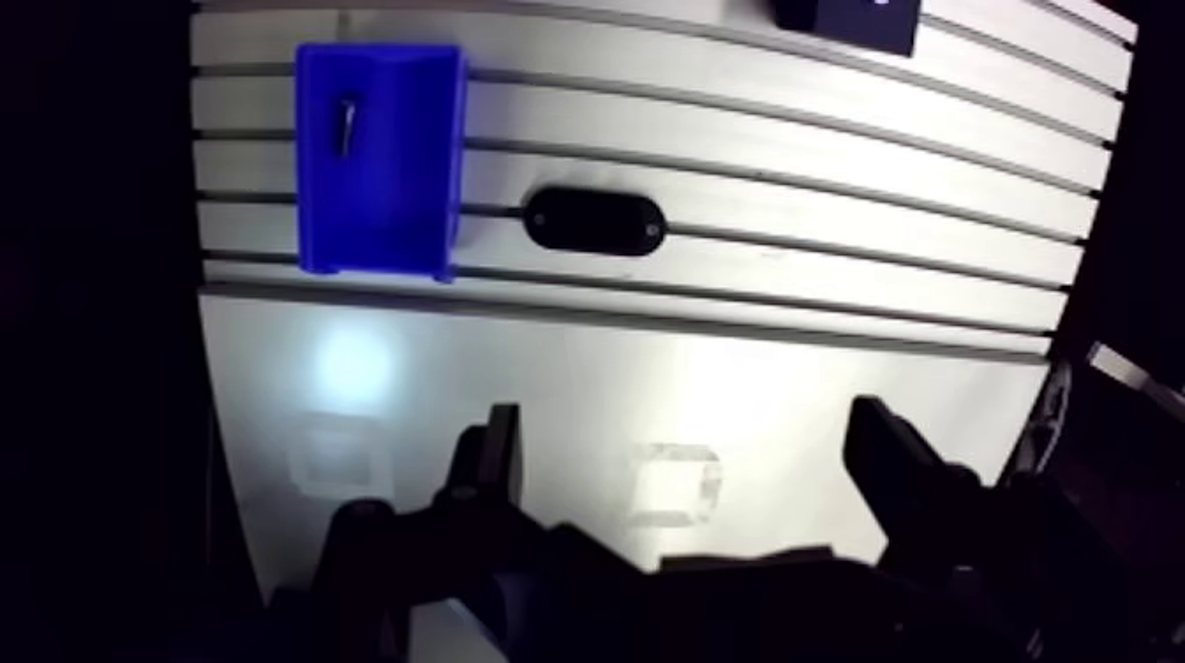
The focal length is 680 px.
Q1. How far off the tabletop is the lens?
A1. 48.0 centimeters.

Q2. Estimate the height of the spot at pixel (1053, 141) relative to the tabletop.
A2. 0.0 centimeters.

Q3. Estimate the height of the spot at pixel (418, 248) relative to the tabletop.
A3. 1.8 centimeters.

